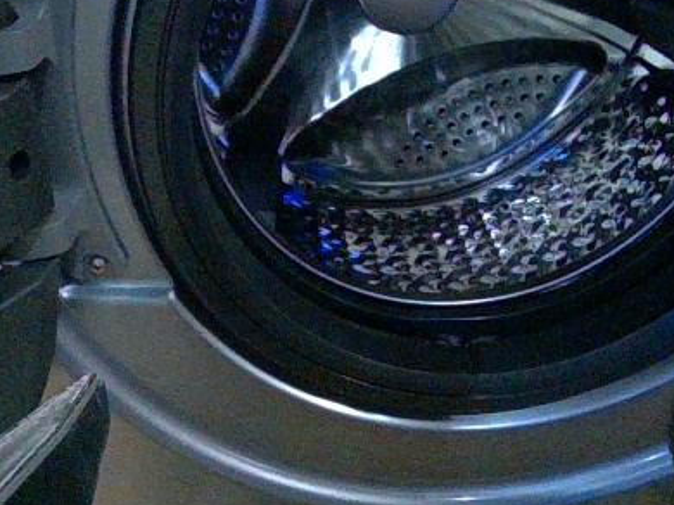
Input: Between the door hinge at pixel (0, 56) and point (42, 203), how far is it, in centimetres? No need to be exact.
Output: Just about 7 cm.
